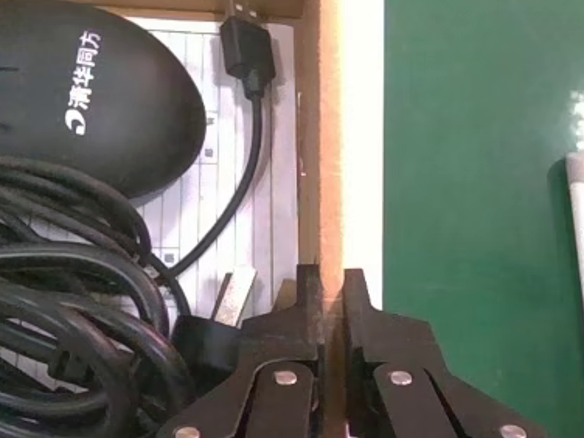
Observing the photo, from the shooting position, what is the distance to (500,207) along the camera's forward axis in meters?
0.932

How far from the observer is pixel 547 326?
900 mm

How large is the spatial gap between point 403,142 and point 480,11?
236 mm

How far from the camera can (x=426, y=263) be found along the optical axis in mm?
890

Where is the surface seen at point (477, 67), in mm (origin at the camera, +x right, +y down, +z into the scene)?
(260, -211, 972)

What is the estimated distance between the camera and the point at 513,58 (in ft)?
3.241

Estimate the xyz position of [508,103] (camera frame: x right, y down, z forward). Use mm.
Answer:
(305, -161, 971)

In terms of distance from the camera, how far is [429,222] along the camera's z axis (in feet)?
2.966

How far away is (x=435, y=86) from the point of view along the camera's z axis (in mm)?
952

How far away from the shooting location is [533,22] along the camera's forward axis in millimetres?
1008

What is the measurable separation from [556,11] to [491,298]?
445 millimetres

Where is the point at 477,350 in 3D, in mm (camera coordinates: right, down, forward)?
(243, 172, 872)

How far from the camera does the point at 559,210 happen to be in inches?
37.39

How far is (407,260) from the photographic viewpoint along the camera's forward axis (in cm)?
88.6
